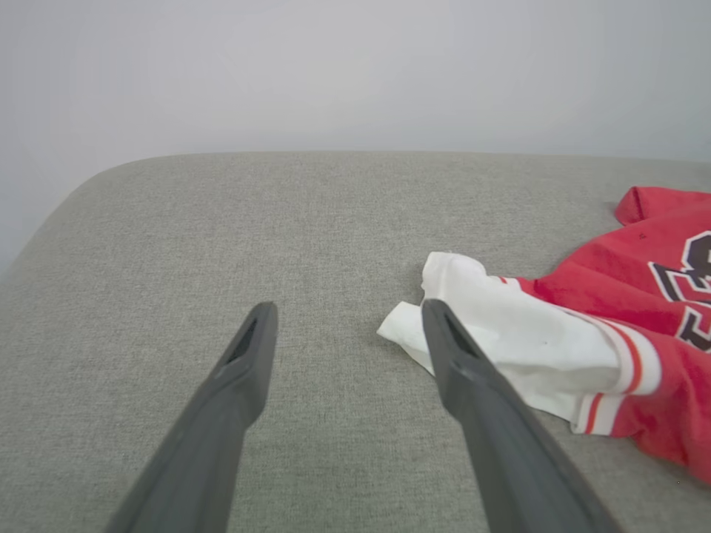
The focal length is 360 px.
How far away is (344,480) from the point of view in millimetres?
178

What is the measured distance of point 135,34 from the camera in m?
0.41

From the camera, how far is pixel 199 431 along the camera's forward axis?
6.3 cm

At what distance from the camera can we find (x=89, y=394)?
0.21m

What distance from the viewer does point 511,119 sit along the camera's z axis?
518mm

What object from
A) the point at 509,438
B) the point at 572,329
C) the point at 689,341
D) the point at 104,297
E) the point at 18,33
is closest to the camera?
the point at 509,438

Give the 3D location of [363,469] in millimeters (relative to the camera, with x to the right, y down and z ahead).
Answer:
(4, 100, 180)

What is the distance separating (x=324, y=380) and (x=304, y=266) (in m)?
0.09

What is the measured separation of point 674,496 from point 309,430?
179mm

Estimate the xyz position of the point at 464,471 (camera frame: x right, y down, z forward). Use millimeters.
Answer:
(53, 100, 179)

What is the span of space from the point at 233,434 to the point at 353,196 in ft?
0.90

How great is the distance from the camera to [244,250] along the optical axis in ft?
0.93

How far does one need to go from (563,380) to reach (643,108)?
550 mm

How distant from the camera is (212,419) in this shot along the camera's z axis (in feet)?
0.22

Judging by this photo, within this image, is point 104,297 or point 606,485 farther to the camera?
point 104,297

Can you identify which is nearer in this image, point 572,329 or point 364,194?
point 572,329

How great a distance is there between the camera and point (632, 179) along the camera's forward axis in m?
0.32

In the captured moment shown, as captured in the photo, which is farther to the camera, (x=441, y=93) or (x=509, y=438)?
(x=441, y=93)

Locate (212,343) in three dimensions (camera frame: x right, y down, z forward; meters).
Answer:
(-0.089, 0.048, 0.227)

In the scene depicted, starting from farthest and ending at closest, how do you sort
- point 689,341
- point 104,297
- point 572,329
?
point 104,297
point 689,341
point 572,329

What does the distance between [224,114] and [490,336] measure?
46.4 centimetres

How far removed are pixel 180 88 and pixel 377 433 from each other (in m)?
0.48

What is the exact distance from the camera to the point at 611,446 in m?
0.18
